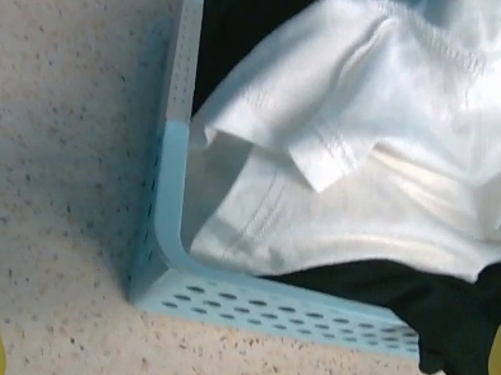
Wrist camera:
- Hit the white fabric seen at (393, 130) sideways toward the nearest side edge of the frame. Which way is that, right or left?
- right
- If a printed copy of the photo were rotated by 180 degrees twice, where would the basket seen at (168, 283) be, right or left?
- left
